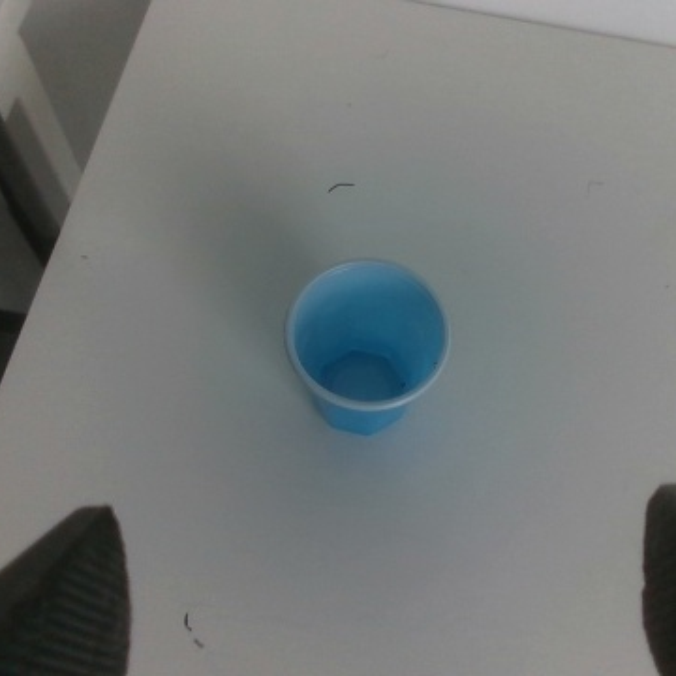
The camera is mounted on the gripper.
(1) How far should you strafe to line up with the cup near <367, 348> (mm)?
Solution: left: 3
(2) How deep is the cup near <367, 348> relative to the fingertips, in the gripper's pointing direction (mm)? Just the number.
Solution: 310
